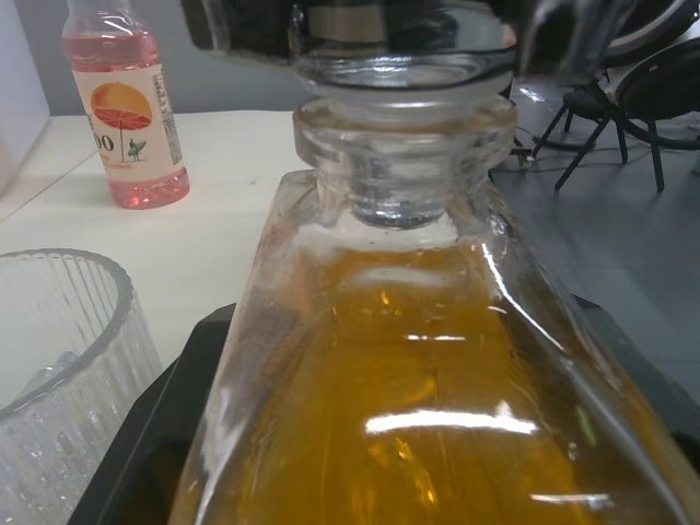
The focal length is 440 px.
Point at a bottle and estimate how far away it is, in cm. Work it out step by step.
Position in the image: (111, 48)
Opposite edges: (87, 112), (165, 86)
Size in pixels = √((165 − 87)² + (112 − 86)²) = 82 px
True size ≈ 5.9 cm
Depth = focal length × true size ÷ size in pixels = 440 × 5.9 ÷ 82 = 31.7 cm
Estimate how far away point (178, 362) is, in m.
0.064
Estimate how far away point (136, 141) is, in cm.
32.1
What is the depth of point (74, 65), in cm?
30.4
